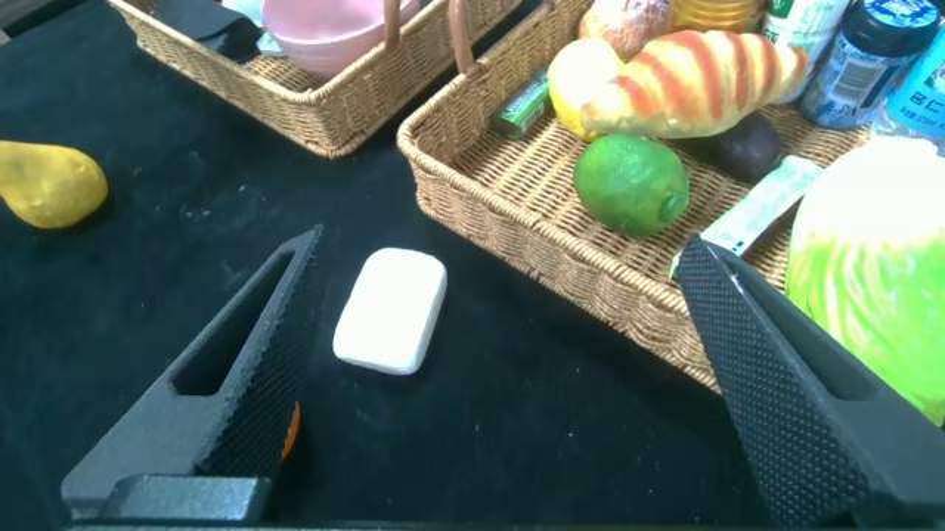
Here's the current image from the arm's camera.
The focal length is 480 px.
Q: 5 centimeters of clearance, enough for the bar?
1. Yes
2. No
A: 2.
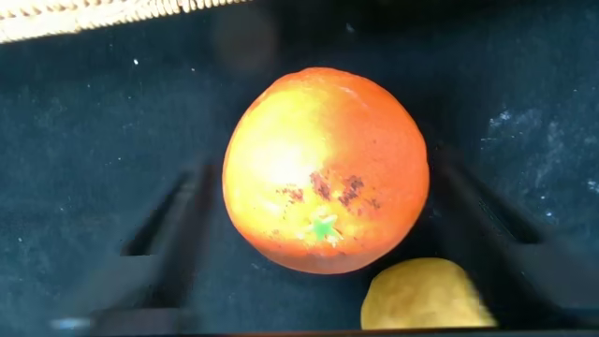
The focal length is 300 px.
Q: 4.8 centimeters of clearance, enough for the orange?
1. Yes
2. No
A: 2.
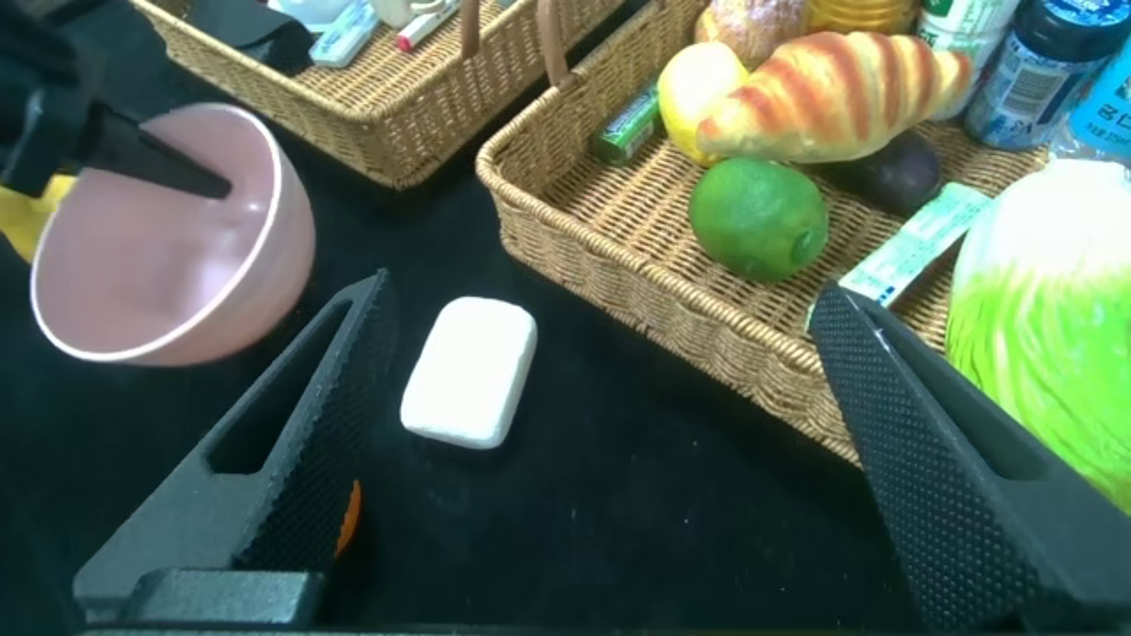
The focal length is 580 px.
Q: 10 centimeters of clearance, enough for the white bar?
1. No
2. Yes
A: 2.
